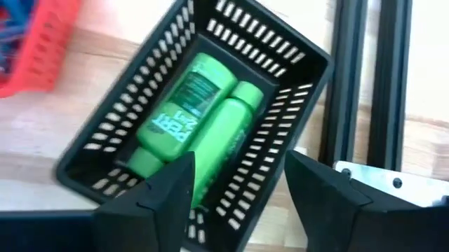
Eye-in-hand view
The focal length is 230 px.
Operator: Suppose the picture is rotated 270 degrees counterclockwise. Is the black frame rail at (385,78) then in the top or bottom half?
Robot: bottom
Operator: Someone sees this photo reflected in a mirror. Which half, left or right, should they look at to find the part of the black basket at (105,151)?
Robot: right
